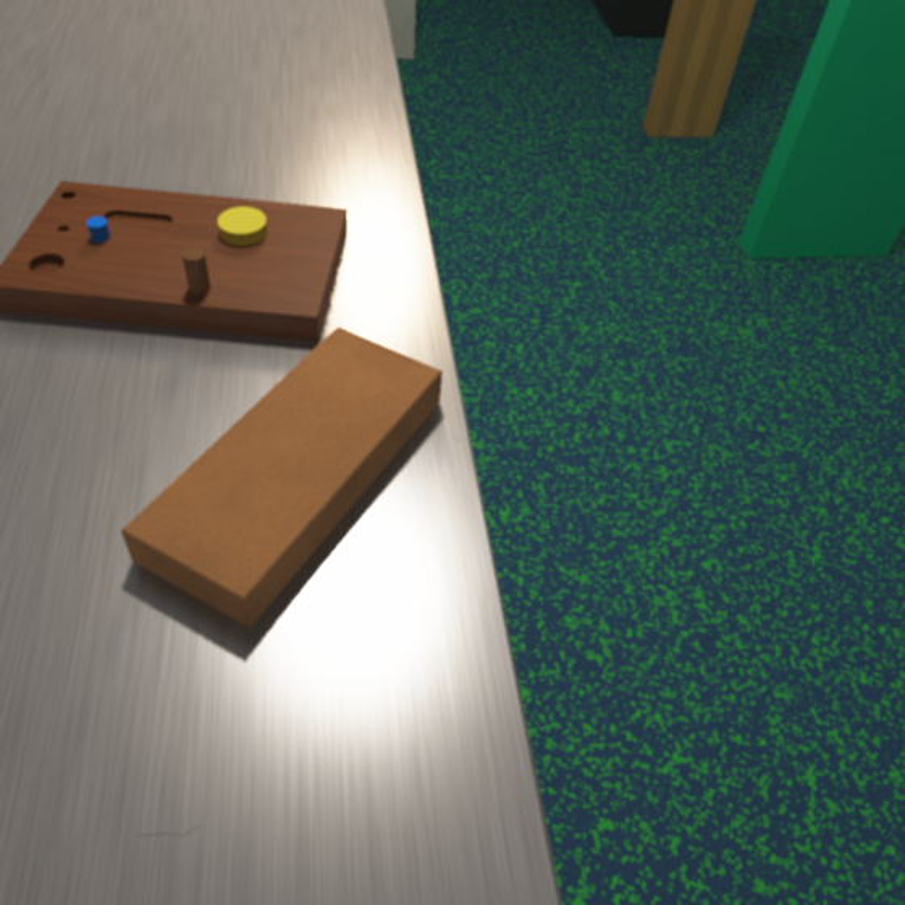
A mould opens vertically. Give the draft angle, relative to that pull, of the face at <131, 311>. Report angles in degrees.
0
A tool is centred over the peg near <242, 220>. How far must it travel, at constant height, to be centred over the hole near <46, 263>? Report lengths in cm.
11.8
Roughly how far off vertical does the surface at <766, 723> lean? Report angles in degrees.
90
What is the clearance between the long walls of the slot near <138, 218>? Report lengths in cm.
1.4
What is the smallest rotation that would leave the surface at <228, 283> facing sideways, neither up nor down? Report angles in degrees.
90
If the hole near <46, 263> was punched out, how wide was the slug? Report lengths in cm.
2.0
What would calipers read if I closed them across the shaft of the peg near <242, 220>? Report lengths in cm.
3.0
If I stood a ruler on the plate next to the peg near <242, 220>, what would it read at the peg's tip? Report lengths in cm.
0.9
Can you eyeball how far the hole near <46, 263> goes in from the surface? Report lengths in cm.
0.6
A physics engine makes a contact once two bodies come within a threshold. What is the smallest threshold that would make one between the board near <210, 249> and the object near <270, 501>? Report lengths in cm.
1.8
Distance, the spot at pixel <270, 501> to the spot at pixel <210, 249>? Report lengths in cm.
21.2
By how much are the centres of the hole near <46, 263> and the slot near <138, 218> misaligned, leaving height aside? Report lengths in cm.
6.7
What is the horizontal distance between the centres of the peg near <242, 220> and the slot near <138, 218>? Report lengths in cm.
6.9
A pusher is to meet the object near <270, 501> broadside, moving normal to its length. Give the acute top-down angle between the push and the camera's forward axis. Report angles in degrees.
61
